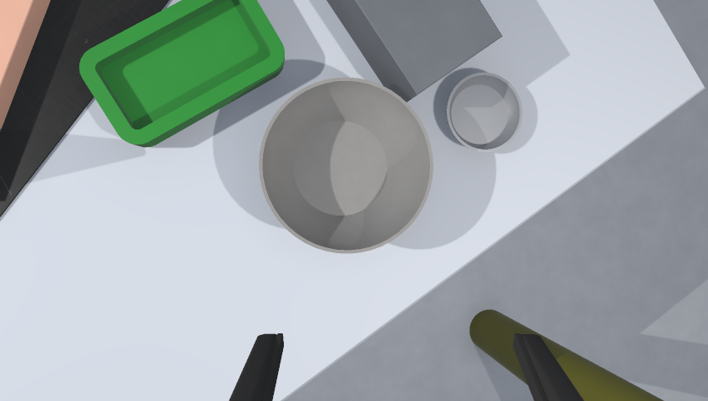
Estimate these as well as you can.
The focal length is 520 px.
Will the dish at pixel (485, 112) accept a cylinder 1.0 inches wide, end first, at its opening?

Yep.

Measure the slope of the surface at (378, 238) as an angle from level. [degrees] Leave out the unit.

67

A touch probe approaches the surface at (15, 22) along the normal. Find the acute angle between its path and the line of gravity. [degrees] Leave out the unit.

0

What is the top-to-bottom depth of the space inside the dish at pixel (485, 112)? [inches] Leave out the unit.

0.4

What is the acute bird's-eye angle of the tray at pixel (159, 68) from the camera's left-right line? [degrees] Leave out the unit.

31

